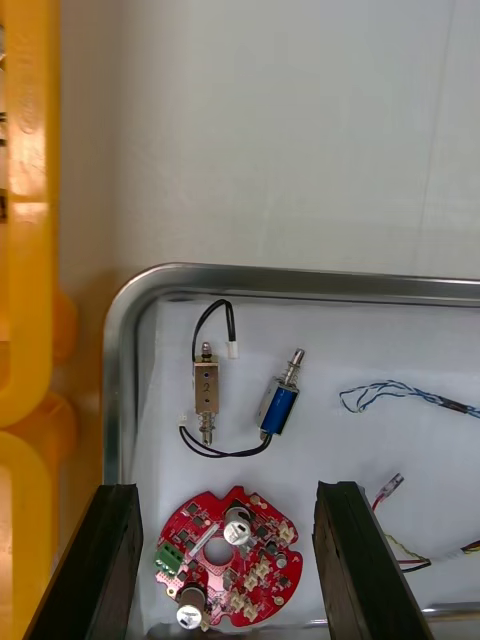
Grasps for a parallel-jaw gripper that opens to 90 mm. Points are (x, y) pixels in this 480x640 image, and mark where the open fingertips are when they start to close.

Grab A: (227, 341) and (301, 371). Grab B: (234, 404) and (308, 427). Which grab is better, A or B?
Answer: B

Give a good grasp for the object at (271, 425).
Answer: [[248, 399], [302, 412]]

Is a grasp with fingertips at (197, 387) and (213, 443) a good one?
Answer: No

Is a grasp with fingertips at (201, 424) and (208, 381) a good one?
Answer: No

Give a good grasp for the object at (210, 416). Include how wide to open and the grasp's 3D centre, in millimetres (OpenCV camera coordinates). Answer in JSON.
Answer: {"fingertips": [[176, 402], [234, 400]], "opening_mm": 34, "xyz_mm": [-14, 53, 230]}

